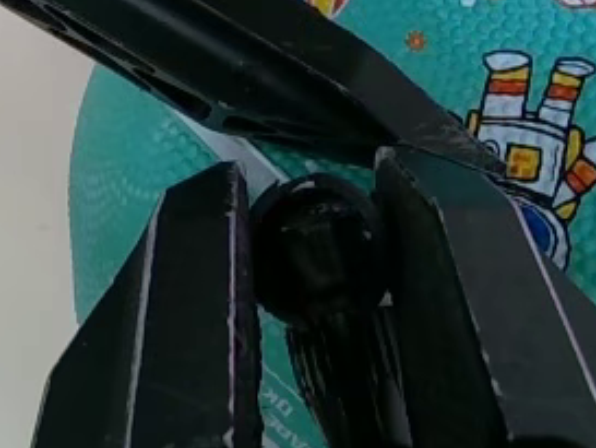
Input: Which is nearer to us in this shot, the spot at (439, 127) or the spot at (588, 359)?
Output: spot at (588, 359)
Input: Guess how far the spot at (487, 390) is from the lens. [cm] No need to be exact. Number only.
Output: 7
Input: Give the depth of the spot at (335, 38) relative to the camera. [cm] No need to be exact. Number only.
Output: 12
